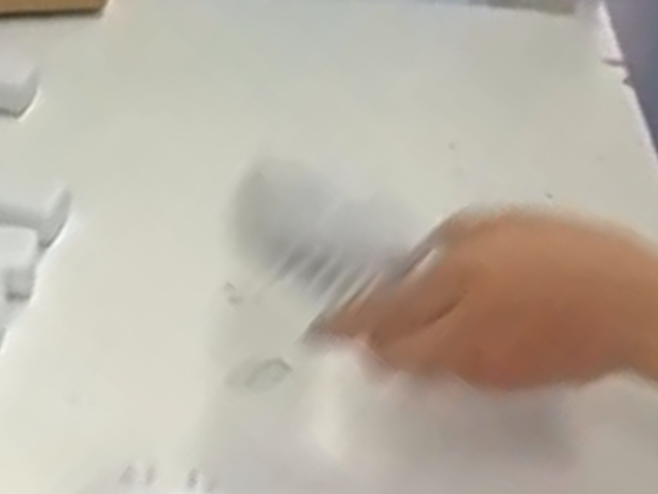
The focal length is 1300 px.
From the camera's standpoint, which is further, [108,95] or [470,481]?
[108,95]

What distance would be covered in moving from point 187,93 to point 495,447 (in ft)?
1.55

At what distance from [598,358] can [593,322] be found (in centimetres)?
2.0

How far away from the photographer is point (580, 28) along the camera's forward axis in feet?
3.57

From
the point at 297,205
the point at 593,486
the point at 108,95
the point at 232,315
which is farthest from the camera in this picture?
the point at 108,95

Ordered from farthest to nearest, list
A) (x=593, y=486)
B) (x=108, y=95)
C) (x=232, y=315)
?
1. (x=108, y=95)
2. (x=232, y=315)
3. (x=593, y=486)

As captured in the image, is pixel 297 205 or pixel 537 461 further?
pixel 537 461

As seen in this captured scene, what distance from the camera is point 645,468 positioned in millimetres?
646

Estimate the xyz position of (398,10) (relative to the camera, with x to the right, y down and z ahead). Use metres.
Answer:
(0.058, -0.198, 1.091)

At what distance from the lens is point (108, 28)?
1025 millimetres

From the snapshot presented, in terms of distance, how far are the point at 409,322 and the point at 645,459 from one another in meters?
0.15

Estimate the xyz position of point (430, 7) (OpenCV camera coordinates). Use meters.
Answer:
(0.085, -0.202, 1.103)

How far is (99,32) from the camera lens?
102.1 centimetres

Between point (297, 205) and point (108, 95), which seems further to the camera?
point (108, 95)

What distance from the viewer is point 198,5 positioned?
1074 mm

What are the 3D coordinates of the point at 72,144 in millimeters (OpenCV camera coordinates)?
(-191, -76, 960)

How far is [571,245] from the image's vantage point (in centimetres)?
58.9

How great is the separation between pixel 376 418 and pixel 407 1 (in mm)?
525

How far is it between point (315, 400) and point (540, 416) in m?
0.11

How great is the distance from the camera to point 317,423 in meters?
0.66

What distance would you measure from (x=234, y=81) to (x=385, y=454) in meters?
0.45

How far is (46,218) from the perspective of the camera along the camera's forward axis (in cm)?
74.1

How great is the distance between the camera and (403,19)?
108.8 centimetres
